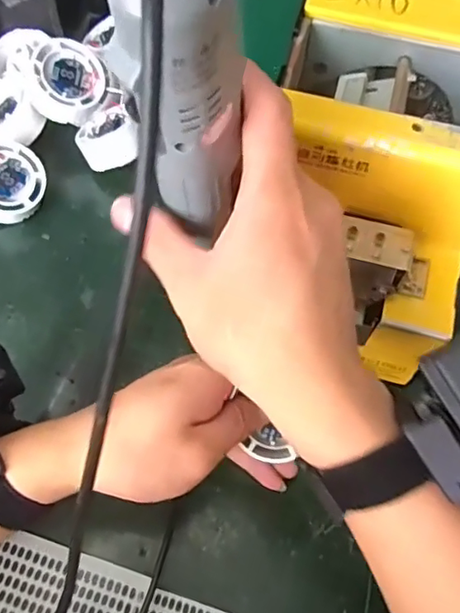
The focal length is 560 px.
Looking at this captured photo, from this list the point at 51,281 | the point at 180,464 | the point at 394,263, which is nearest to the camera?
the point at 180,464

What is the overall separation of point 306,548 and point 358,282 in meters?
0.155

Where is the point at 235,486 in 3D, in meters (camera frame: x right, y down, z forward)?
(0.003, 0.107, 0.330)

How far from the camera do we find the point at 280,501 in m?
0.329

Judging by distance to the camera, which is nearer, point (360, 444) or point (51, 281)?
point (360, 444)

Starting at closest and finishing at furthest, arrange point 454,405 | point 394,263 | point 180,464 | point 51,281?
point 454,405 < point 180,464 < point 394,263 < point 51,281

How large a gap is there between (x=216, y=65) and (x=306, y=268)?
7.9 centimetres

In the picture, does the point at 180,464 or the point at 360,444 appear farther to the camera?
the point at 180,464

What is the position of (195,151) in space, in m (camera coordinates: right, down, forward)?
(-0.013, -0.059, 0.215)

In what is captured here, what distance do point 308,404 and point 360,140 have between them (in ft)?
0.442

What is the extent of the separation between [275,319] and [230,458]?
0.143m

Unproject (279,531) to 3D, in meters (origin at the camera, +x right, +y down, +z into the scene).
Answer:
(0.029, 0.132, 0.324)

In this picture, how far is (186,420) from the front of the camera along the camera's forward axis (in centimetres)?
26.6

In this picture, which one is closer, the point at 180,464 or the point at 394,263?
the point at 180,464

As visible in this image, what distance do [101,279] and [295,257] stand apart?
8.35 inches

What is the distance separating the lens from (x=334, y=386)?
0.219 metres

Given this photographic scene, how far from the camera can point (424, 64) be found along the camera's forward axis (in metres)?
0.328

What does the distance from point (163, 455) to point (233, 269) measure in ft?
0.330

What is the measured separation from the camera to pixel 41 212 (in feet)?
1.411

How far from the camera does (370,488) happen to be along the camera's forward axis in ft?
0.717

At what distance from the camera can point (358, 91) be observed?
0.324m

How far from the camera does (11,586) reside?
0.287 metres

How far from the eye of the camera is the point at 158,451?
0.262m
